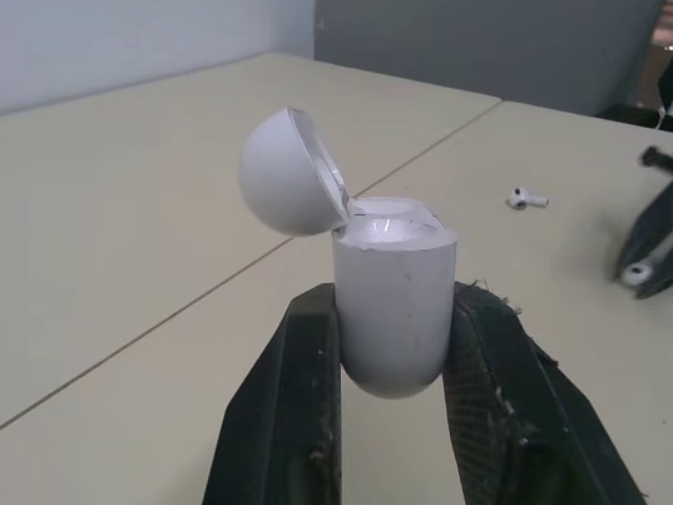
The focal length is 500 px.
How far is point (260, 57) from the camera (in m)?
0.780
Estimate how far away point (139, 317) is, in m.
0.261
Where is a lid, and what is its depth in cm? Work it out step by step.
Position in the image: (290, 177)
Edges: (260, 126), (317, 233)
Apparent size = sqrt((317 - 260)^2 + (233 - 126)^2) = 121 px
Physical size ≈ 1.9 cm
Depth = focal length * physical size / apparent size = 500 * 1.9 / 121 = 7.9 cm
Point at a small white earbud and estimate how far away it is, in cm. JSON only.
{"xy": [520, 198], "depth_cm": 36.1}
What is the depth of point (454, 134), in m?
0.501
